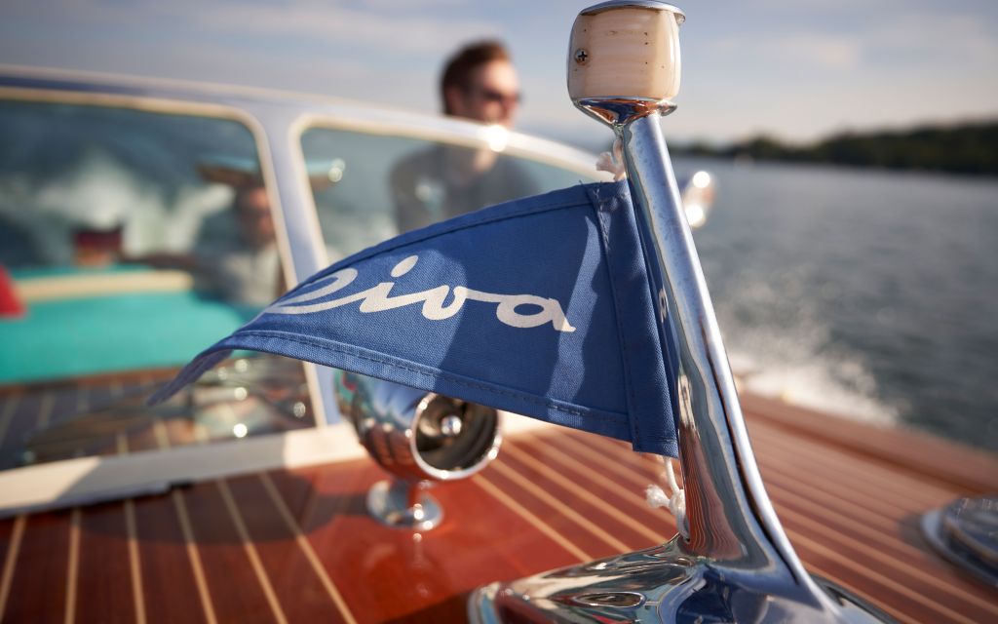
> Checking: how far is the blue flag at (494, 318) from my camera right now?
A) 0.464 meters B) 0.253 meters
A) 0.464 meters
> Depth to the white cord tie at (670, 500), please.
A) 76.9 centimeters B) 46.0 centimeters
B) 46.0 centimeters
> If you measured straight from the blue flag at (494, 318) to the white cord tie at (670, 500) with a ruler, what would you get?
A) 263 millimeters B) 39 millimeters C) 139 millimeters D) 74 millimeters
C) 139 millimeters
